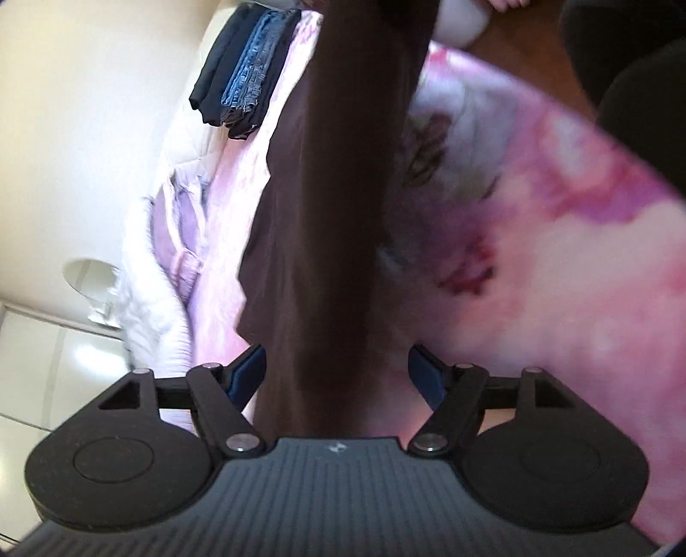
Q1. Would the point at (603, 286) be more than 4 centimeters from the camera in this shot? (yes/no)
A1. Yes

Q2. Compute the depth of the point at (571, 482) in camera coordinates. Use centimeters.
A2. About 3.9 centimeters

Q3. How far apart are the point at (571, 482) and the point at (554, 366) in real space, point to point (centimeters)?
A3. About 7.7 centimeters

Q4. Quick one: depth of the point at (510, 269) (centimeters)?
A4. About 13.0 centimeters

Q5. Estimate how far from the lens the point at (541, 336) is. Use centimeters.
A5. About 11.1 centimeters

